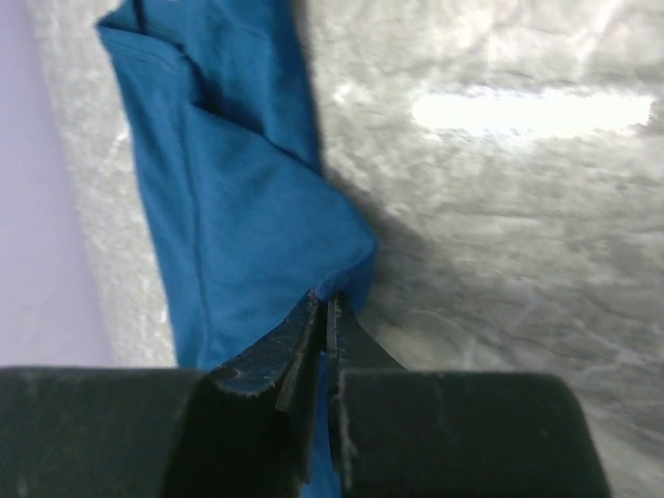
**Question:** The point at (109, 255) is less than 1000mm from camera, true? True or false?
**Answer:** True

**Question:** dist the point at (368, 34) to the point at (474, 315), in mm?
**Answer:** distance from the point at (368, 34) to the point at (474, 315) is roughly 102mm

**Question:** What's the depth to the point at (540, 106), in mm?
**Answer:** The point at (540, 106) has a depth from the camera of 105mm.

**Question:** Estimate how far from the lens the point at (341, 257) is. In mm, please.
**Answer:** The point at (341, 257) sits 167mm from the camera.

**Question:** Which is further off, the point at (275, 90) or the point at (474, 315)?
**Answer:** Between the point at (474, 315) and the point at (275, 90), the one that lies farther from the camera is the point at (275, 90).

